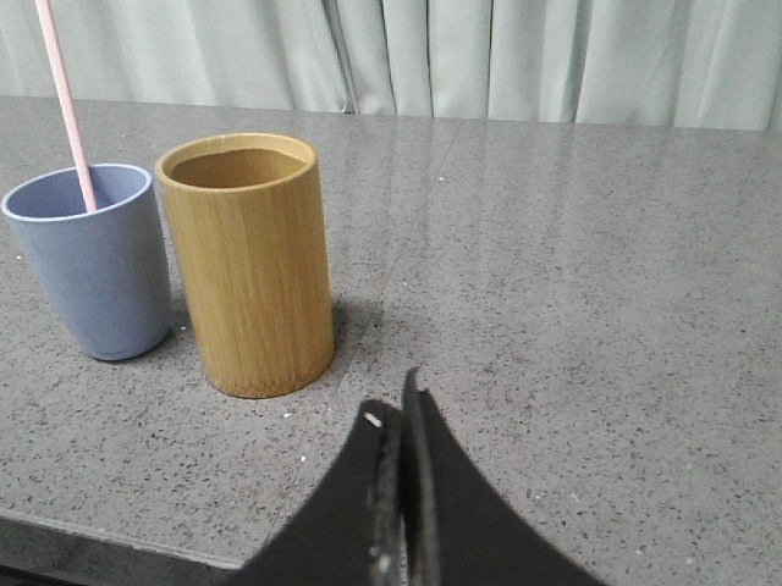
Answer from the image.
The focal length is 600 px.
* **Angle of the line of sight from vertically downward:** 57°
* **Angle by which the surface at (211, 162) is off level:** 84°
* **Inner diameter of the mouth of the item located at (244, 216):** 7.7 centimetres
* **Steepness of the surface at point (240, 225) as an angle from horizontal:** 89°
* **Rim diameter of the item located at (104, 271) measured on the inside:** 7.5 centimetres
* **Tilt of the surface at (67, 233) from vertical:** 3°
